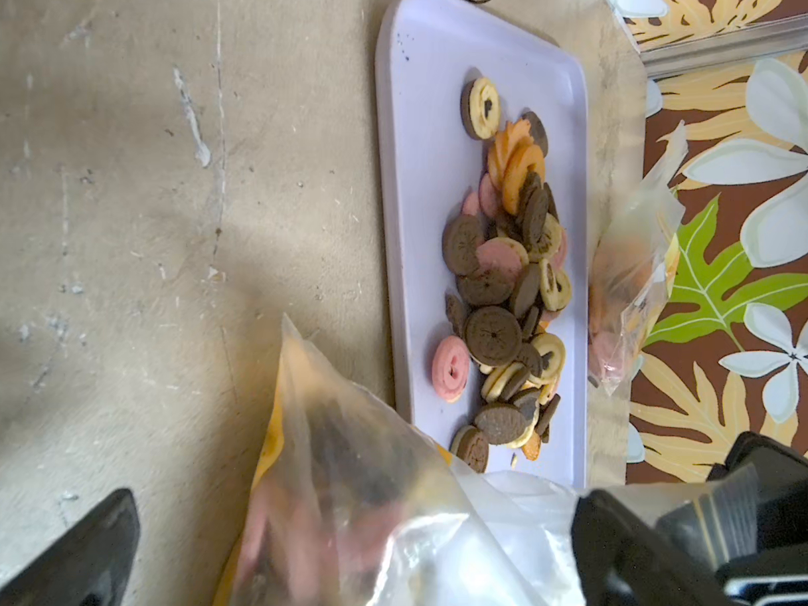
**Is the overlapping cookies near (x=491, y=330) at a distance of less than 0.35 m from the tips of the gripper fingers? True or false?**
True.

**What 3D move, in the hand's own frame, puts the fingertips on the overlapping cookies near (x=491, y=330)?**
0.072 m to the right, 0.052 m down and 0.140 m forward.

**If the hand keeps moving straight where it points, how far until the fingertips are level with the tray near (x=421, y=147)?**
0.153 m.

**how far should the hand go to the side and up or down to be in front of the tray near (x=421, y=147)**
0.030 m to the right and 0.038 m up.

